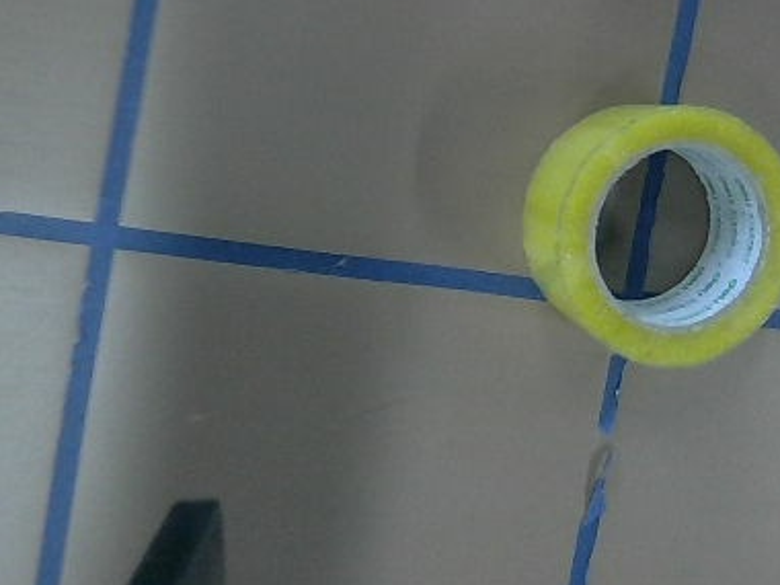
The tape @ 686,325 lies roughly 11 inches from the fingertips.
